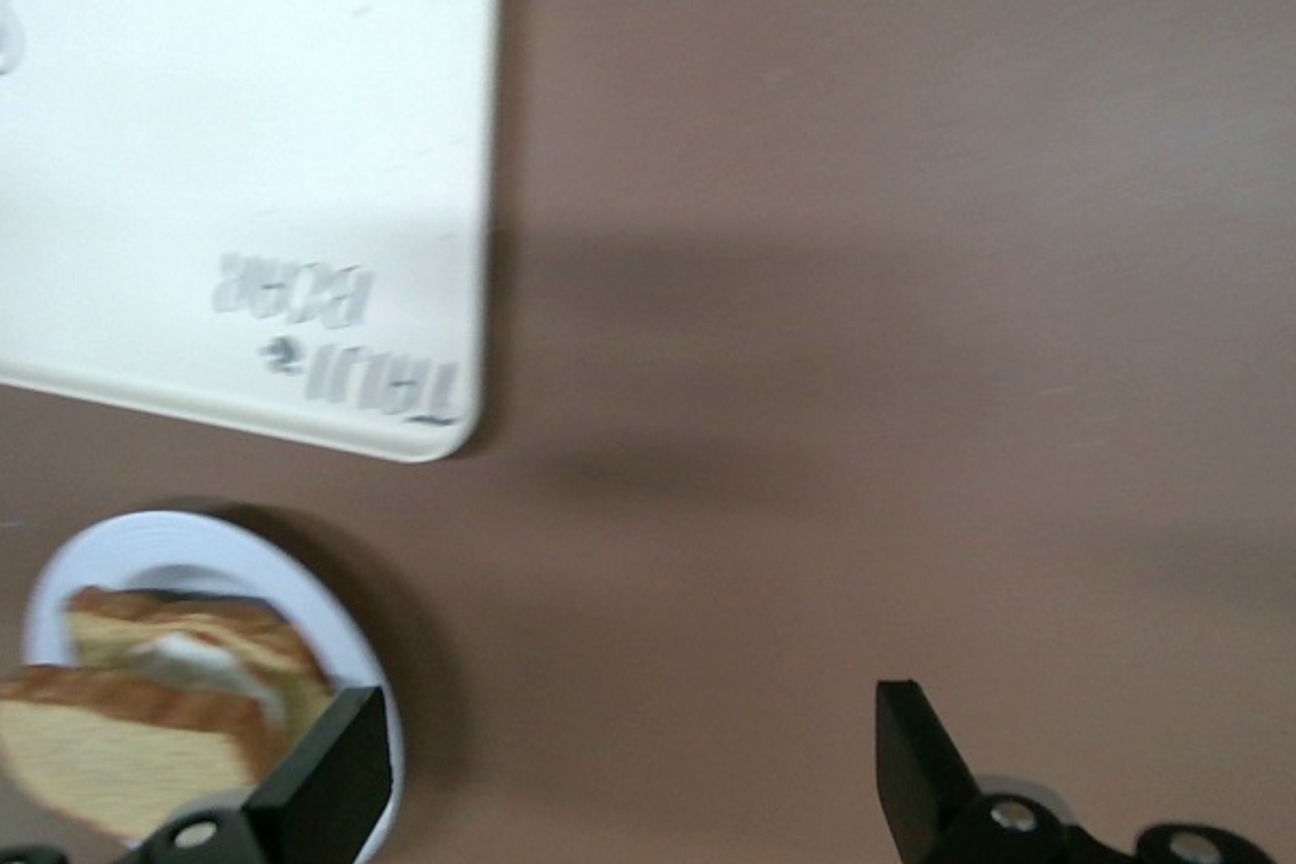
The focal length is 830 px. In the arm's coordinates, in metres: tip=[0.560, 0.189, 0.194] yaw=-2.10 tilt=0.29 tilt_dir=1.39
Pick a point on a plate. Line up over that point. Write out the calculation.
Plate: at (129, 540)
Where the gripper would land: (786, 438)
Error right in the image ~ -0.322 m
Error up in the image ~ -0.063 m
Image right, in the arm's axes = (cos(yaw), sin(yaw)) = (cos(-2.10), sin(-2.10)) = (-0.505, -0.863)
Image up, in the arm's axes = (-sin(yaw), cos(yaw)) = (0.863, -0.505)
Move = error right * image right + error up * image up = -0.322 * (-0.505, -0.863) + (-0.063) * (0.863, -0.505) = (0.108, 0.310) m
New position = tip + move = (0.560, 0.189) + (0.108, 0.310) = (0.668, 0.499) m
Distance to move = sqrt(0.108**2 + 0.310**2) = 0.328 m
Lined up already (within 0.02 m)? 0.328 >= 0.02, so no
